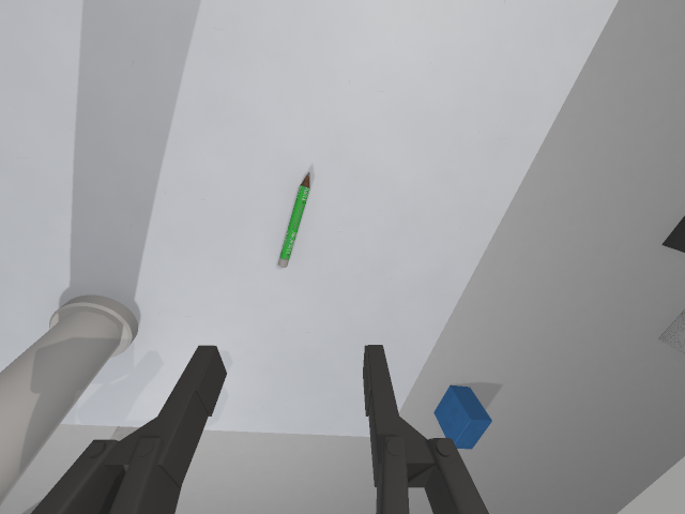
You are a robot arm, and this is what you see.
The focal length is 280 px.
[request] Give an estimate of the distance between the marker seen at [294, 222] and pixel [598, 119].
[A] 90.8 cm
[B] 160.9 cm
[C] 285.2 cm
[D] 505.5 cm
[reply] B
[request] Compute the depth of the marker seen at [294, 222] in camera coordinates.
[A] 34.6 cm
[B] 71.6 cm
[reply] A
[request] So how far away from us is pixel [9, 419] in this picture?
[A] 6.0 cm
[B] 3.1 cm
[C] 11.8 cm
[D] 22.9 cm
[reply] D
